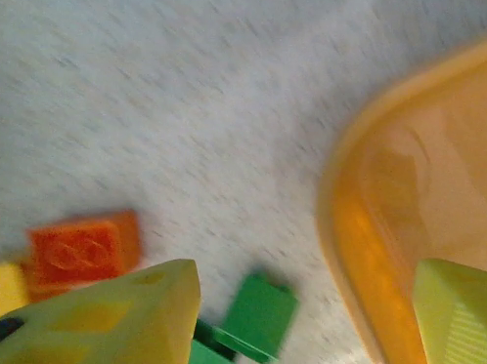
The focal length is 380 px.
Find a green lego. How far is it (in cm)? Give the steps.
Pixel: (253, 329)
Opposite edges: (232, 305), (284, 331)
Size in the image = √((284 − 232)² + (331 − 305)²) = 58 px
Actual size ≈ 2.8 cm
Depth = focal length × actual size ÷ size in the image = 380 × 2.8 ÷ 58 = 18.3 cm
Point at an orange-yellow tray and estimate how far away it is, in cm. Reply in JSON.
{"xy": [477, 165], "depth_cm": 18.9}
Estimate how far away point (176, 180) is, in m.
0.21
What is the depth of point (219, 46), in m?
0.20
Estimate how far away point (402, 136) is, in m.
0.19
